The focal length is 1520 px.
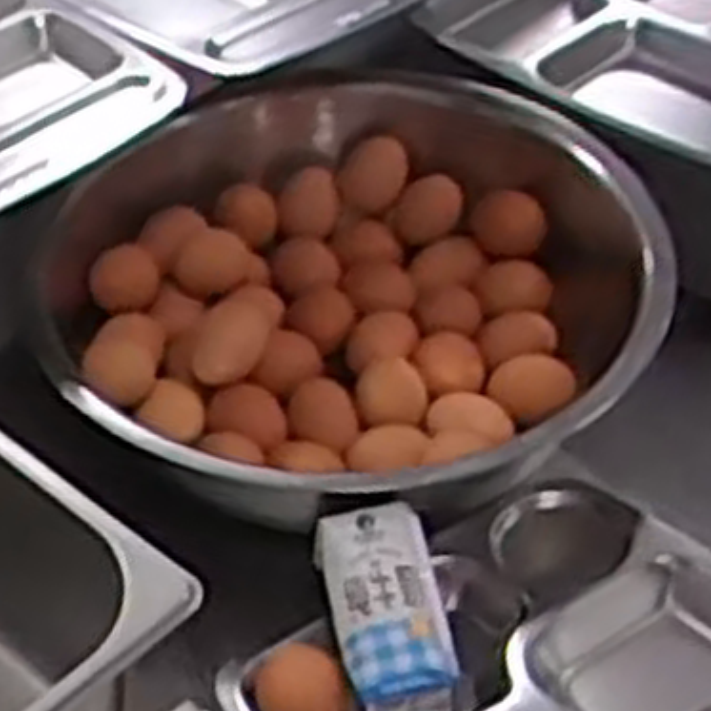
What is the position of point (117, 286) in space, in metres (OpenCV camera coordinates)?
(-0.145, -0.042, 0.917)

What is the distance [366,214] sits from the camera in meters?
1.014

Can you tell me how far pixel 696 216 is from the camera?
39.29 inches

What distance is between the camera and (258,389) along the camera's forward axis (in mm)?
878

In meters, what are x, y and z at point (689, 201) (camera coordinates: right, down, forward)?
(0.210, -0.097, 0.992)

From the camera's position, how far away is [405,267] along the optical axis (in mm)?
981

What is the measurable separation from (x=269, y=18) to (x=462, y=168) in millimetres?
158

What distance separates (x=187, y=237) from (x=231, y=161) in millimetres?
88

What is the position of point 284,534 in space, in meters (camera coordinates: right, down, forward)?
(-0.039, 0.098, 0.830)

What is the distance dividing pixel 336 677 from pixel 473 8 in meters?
0.617

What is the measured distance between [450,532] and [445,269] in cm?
21.7

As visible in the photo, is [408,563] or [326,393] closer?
[408,563]

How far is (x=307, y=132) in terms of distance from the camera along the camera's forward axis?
3.291ft

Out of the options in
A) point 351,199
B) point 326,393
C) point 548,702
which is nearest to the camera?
point 548,702

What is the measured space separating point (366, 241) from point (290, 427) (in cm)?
17.9

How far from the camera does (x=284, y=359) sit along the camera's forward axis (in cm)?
89.0

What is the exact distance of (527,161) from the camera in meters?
0.994

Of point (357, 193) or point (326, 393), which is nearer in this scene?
point (326, 393)

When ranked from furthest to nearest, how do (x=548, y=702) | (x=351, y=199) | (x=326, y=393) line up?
(x=351, y=199)
(x=326, y=393)
(x=548, y=702)

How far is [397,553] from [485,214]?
329mm

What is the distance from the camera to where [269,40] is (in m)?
0.961

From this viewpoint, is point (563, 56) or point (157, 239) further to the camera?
point (563, 56)

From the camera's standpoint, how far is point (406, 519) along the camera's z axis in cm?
74.3
